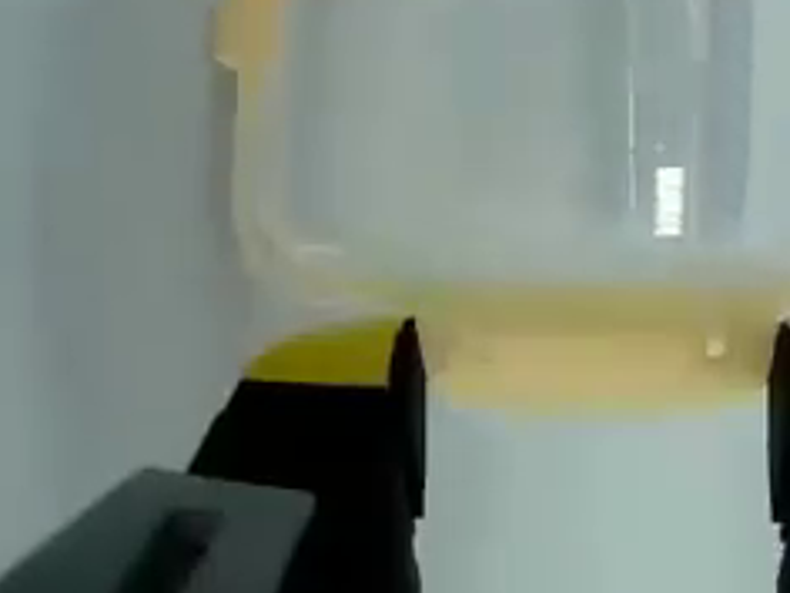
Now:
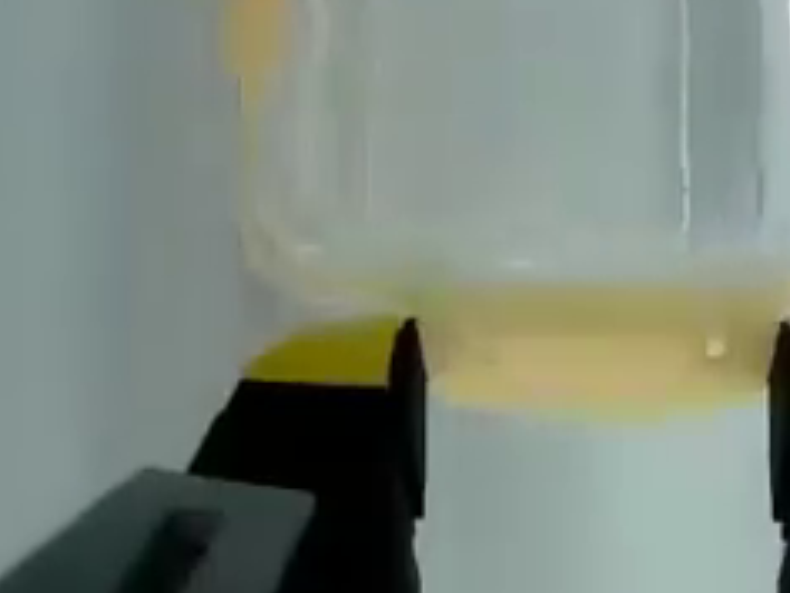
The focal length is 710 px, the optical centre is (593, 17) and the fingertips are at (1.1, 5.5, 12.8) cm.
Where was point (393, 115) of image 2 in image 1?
[382, 104]
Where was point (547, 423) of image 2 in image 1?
[543, 421]
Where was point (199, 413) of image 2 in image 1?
[196, 412]
